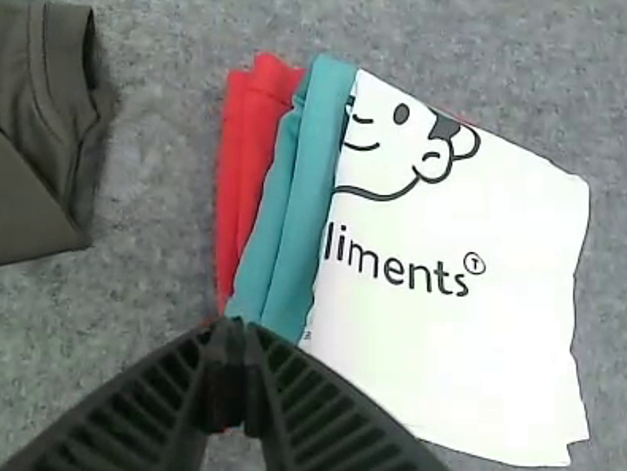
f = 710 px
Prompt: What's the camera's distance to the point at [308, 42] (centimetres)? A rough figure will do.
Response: about 41 centimetres

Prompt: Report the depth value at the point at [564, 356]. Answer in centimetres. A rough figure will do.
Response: about 36 centimetres

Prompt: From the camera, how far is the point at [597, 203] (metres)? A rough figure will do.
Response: about 0.46 metres

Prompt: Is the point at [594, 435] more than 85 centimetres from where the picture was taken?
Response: no

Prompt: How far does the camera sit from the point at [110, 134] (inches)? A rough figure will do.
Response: about 13 inches

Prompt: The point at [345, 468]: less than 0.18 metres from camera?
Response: yes

